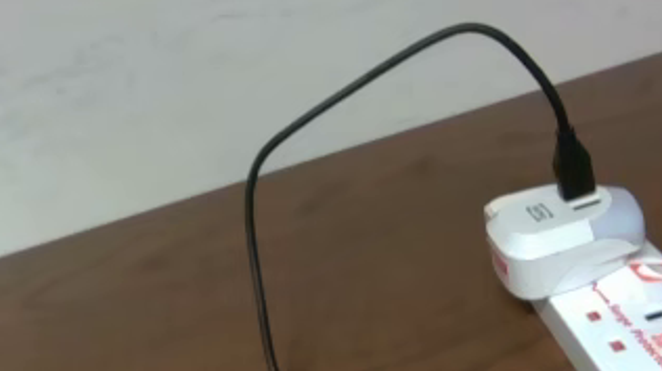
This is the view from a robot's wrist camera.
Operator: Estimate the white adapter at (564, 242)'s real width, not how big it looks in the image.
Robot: 7.1 centimetres
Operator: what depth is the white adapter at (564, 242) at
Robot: 31.7 centimetres
